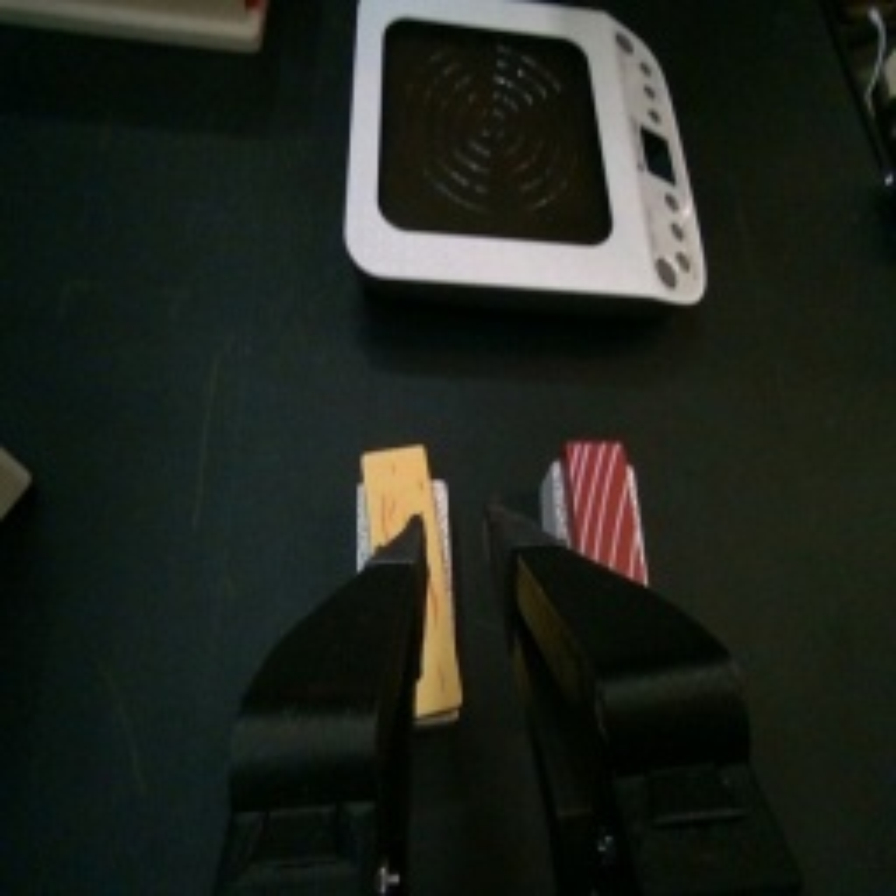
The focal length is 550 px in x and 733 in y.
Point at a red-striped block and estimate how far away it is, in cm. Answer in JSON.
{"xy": [603, 512], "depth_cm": 21.3}
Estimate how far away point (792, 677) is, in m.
0.230
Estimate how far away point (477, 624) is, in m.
0.224
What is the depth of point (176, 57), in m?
0.301
